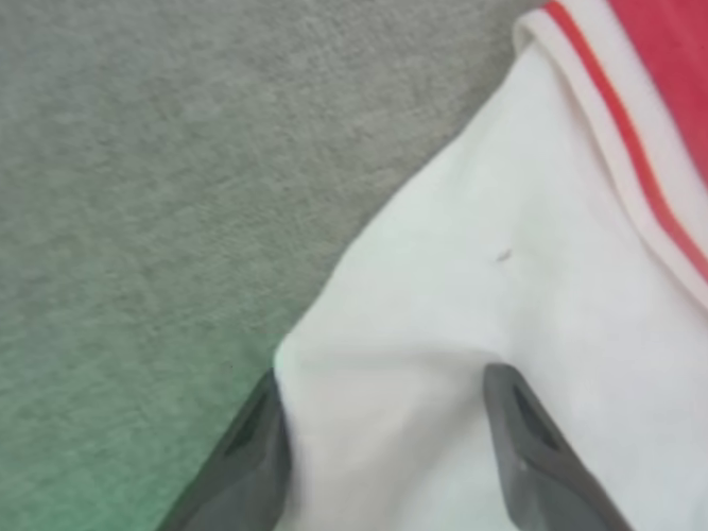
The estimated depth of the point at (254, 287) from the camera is 9.9 centimeters.
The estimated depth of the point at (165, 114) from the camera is 9.8 centimeters.
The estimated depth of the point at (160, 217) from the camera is 9.7 centimeters.
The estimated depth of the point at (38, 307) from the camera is 9.4 centimeters.
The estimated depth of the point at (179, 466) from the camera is 9.6 centimeters.
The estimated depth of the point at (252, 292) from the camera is 9.8 centimeters.
